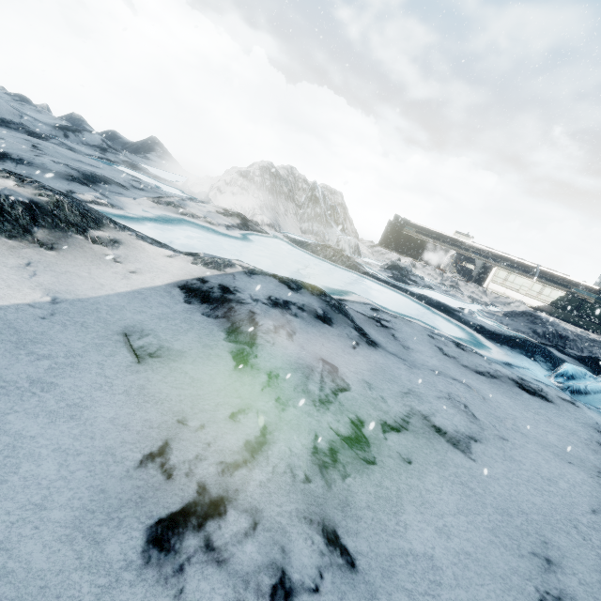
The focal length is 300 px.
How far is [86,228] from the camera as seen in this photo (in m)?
6.54

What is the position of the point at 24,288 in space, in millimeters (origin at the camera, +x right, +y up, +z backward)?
(-4092, 174, -4461)

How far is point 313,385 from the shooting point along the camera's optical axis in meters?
4.65

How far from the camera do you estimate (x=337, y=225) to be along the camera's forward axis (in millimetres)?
32719

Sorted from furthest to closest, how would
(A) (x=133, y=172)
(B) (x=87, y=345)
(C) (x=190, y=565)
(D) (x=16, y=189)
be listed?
(A) (x=133, y=172) > (D) (x=16, y=189) > (B) (x=87, y=345) > (C) (x=190, y=565)

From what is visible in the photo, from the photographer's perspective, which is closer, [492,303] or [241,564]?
[241,564]

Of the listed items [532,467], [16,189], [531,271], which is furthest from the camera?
[531,271]

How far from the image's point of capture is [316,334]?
6.53m

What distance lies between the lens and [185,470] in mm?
2848

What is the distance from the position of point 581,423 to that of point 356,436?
7600mm

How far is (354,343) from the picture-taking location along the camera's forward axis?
7.03m

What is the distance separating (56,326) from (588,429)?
11520 millimetres

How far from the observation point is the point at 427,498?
369 centimetres

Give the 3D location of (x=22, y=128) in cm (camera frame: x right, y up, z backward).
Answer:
(-2241, 1387, -2419)

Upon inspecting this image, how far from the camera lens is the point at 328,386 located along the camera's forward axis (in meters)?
4.81

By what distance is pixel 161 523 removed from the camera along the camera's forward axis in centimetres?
237

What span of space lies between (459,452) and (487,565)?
5.70 feet

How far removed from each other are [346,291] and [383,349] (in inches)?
248

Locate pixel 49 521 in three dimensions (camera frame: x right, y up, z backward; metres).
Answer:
(-1.83, -1.61, -2.19)

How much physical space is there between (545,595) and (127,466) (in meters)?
4.29

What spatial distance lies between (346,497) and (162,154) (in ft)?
186

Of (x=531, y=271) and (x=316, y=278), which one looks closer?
(x=316, y=278)

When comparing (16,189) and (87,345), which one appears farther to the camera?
(16,189)
